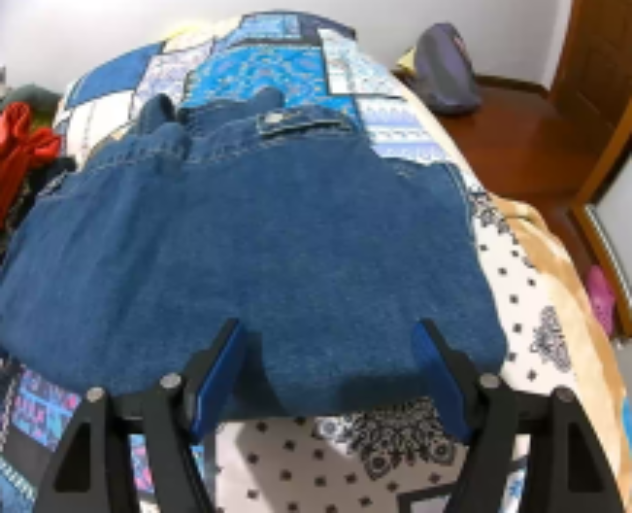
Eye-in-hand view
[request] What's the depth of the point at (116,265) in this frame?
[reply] The point at (116,265) sits about 5.8 in away.
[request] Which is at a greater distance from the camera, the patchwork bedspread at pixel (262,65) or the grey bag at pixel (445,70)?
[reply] the grey bag
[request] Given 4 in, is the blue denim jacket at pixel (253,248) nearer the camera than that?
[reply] nope
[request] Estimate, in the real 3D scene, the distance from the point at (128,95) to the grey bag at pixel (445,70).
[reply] Around 47.0 in, point to point.
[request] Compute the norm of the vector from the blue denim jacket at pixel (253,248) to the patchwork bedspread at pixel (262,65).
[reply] approx 14.1 in
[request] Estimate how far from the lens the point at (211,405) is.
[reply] 2.8 in.
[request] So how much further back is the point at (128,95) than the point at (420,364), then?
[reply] 12.2 in farther.
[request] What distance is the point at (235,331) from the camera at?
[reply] Roughly 4.1 in.
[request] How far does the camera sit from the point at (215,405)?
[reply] It's 3.0 in away.
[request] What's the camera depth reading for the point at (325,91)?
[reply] The point at (325,91) sits about 13.8 in away.
